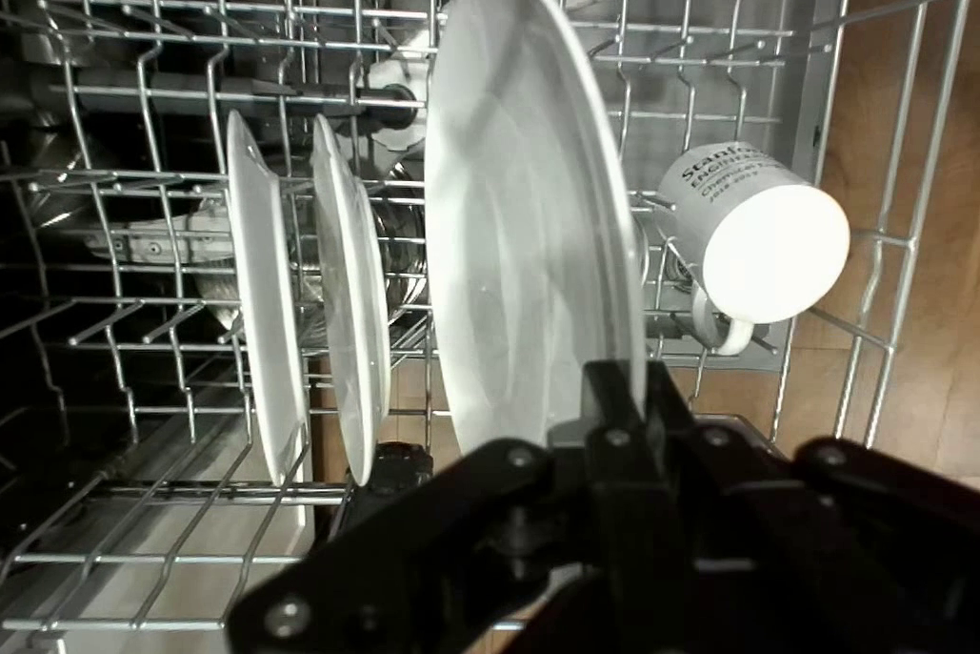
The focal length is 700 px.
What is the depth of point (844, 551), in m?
0.090
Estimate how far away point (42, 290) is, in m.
0.465
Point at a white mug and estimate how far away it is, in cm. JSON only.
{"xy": [752, 227], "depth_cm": 36.9}
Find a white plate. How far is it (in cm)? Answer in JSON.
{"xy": [350, 260], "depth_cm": 29.1}
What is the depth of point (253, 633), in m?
0.082
